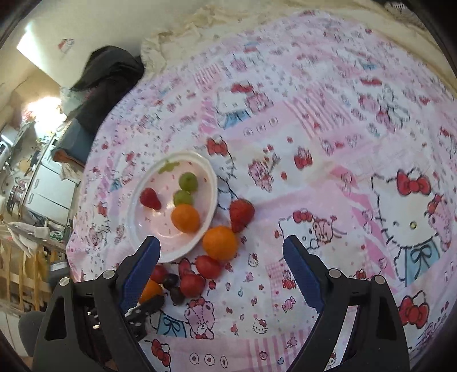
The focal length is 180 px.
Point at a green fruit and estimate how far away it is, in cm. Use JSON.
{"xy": [188, 180], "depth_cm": 27.6}
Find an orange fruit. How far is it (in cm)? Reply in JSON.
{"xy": [219, 242], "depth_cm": 19.8}
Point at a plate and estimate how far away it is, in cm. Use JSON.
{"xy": [145, 221], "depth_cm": 31.2}
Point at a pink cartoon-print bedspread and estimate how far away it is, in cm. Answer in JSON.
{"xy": [314, 120], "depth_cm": 21.3}
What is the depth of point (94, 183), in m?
0.42
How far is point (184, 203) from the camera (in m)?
0.25
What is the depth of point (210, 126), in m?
0.31
